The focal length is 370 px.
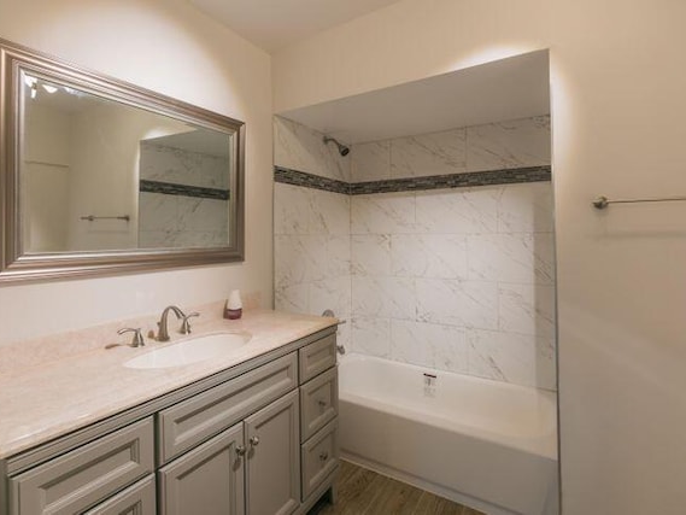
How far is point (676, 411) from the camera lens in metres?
1.32

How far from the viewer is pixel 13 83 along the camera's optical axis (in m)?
1.24

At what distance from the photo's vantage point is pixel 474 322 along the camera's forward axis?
101 inches

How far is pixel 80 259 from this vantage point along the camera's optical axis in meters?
1.41

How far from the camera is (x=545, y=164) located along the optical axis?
2.30 metres

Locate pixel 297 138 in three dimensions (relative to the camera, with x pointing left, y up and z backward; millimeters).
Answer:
(306, 798, -2470)

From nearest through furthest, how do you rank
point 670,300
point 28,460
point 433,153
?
point 28,460 → point 670,300 → point 433,153

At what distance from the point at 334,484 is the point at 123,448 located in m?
1.22

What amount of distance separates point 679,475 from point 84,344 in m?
2.26

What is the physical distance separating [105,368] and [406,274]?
80.4 inches

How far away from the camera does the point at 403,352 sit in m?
2.85

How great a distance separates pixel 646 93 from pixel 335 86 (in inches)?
55.0

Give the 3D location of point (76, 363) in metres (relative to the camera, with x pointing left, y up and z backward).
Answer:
(0.93, -0.37, -1.29)

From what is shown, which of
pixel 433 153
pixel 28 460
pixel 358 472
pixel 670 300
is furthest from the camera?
pixel 433 153

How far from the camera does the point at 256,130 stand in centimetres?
220

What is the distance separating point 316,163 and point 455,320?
1501 millimetres

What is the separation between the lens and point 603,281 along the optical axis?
1.42 metres

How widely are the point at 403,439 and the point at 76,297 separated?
1727mm

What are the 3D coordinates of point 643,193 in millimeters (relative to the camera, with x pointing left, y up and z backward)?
(-1123, 239, -1361)

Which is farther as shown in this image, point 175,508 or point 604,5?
point 604,5

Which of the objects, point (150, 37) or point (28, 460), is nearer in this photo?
point (28, 460)

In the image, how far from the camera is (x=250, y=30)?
2.05m

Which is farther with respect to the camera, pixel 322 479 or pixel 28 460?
pixel 322 479
